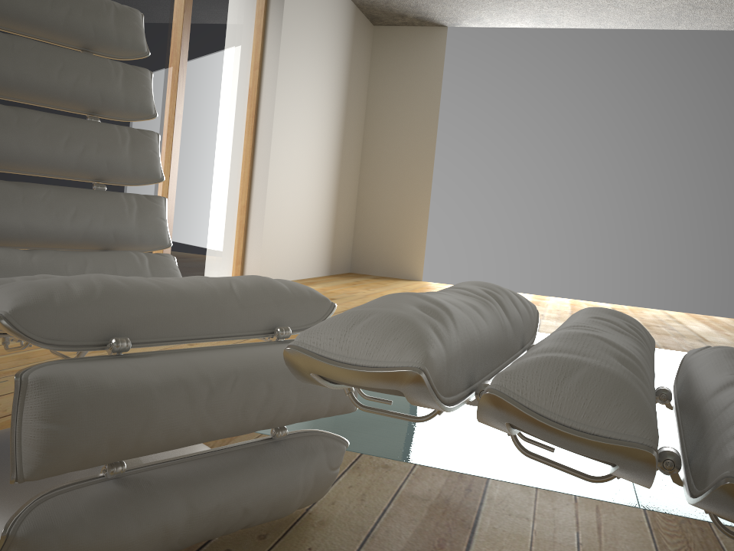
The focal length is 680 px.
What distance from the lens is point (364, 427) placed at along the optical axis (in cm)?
170

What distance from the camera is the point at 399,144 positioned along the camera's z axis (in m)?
6.58

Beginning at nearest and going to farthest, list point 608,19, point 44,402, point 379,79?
point 44,402 → point 608,19 → point 379,79

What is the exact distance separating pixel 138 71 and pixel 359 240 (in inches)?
205

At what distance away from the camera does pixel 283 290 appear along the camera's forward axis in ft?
3.71

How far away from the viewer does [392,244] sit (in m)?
6.65

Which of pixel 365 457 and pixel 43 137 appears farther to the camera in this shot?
pixel 365 457

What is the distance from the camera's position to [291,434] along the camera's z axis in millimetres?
1133

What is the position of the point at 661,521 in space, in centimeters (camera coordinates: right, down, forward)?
(55, 46, 129)

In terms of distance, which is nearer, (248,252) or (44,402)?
(44,402)

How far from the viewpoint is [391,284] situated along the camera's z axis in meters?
5.86

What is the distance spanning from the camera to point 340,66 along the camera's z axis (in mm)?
5824

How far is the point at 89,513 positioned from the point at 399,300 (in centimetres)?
50

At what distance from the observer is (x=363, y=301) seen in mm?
4399

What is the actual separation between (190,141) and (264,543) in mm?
3288

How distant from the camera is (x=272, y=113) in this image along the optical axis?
4678 millimetres

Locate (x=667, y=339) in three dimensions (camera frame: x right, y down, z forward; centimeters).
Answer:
(175, 37, 397)

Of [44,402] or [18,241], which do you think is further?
[18,241]

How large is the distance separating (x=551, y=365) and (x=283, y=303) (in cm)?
67

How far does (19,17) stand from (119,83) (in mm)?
231

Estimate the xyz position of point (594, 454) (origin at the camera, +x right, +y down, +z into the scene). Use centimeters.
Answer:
(16, 12, 47)

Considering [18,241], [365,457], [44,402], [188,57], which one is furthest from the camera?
[188,57]

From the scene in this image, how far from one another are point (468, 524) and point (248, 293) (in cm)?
56
